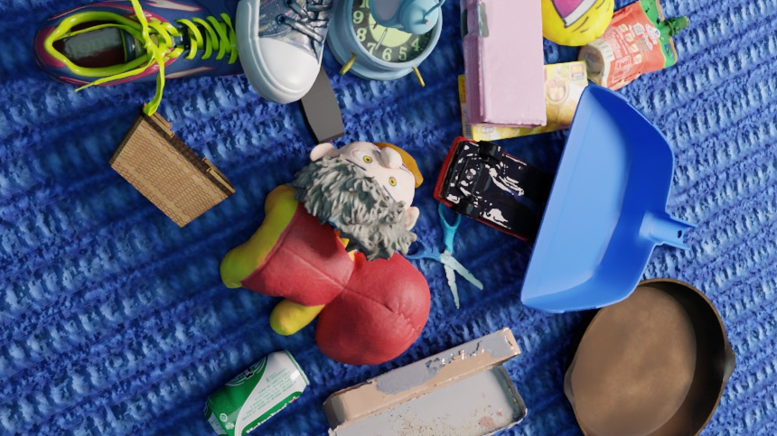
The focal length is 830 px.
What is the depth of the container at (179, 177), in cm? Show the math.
Opposite edges: (136, 116), (228, 197)
Physical size ~ 11.5 cm
Size in pixels = sqrt((228 - 136)**2 + (197 - 116)**2) = 123 px
Distance = focal length * physical size / size in pixels = 830 * 11.5 / 123 = 77.6 cm
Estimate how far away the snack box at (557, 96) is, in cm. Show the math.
Opposite edges: (458, 99), (587, 83)
Physical size ~ 14.5 cm
Size in pixels = sqrt((587 - 458)**2 + (99 - 83)**2) = 130 px
Distance = focal length * physical size / size in pixels = 830 * 14.5 / 130 = 92.6 cm
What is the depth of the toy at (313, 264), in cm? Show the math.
Opposite edges: (247, 240), (413, 342)
Physical size ~ 19.6 cm
Size in pixels = sqrt((413 - 247)**2 + (342 - 240)**2) = 195 px
Distance = focal length * physical size / size in pixels = 830 * 19.6 / 195 = 83.4 cm
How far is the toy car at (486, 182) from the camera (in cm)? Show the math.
Opposite edges: (442, 164), (545, 206)
Physical size ~ 12.2 cm
Size in pixels = sqrt((545 - 442)**2 + (206 - 164)**2) = 111 px
Distance = focal length * physical size / size in pixels = 830 * 12.2 / 111 = 91.2 cm
